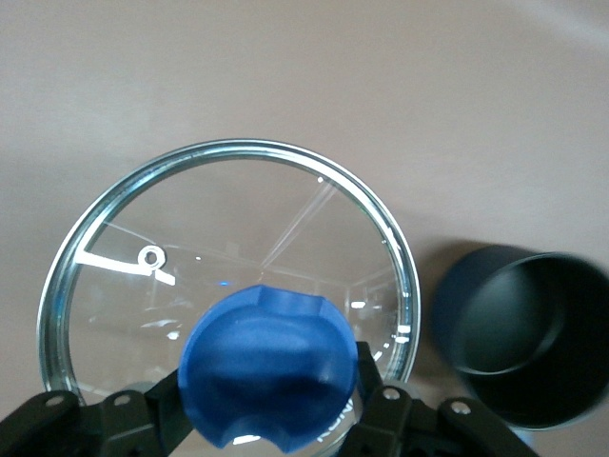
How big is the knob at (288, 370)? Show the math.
Real size: about 6.0 cm
Opposite edges: (180, 361), (356, 376)
Apparent size = sqrt((356 - 180)^2 + (376 - 361)^2) = 177 px
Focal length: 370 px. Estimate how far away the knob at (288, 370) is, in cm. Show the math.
Depth = focal length * real size / apparent size = 370 * 6.0 / 177 = 12.5 cm
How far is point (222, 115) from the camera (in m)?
0.37
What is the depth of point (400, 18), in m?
0.37
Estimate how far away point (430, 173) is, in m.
0.39
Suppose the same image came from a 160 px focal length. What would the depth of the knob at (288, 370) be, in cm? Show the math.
Depth = focal length * real size / apparent size = 160 * 6.0 / 177 = 5.4 cm
